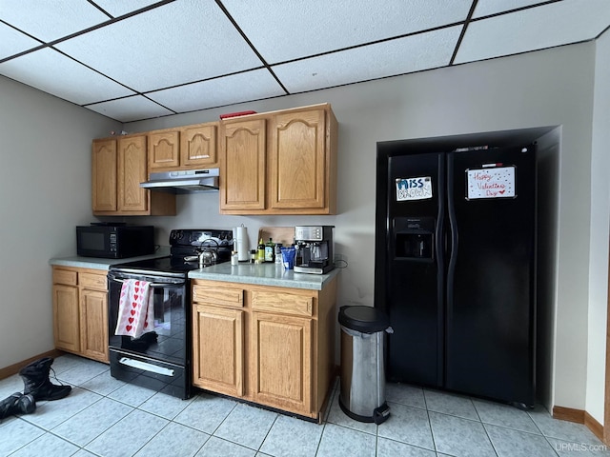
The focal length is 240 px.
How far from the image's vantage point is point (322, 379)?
1661 millimetres

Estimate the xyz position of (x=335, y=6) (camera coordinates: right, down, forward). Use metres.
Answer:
(0.16, -1.20, 1.31)

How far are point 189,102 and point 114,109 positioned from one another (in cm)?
89

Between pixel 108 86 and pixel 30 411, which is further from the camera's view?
pixel 108 86

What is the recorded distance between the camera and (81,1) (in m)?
1.29

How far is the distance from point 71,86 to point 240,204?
1.81m

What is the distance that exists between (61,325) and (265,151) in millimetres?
2535

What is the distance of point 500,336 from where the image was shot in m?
1.66

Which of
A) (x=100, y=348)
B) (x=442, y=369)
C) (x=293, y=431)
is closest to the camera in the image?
(x=293, y=431)

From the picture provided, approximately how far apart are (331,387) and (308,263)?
1021mm

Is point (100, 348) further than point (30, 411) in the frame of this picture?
Yes

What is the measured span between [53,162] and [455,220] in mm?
3573

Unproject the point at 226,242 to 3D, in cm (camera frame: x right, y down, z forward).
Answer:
(-78, 14, 239)

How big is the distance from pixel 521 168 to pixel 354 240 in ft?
4.03

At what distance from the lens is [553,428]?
152cm

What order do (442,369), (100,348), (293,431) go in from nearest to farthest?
(293,431)
(442,369)
(100,348)

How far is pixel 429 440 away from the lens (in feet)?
4.76

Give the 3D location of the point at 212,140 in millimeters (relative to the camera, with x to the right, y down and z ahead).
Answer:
(-818, -776, 2135)

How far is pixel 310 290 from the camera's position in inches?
60.2

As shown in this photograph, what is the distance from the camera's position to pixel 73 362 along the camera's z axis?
7.38 ft

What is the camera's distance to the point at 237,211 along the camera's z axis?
2.09 meters

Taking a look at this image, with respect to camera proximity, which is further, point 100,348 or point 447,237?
point 100,348

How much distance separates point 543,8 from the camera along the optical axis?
131cm
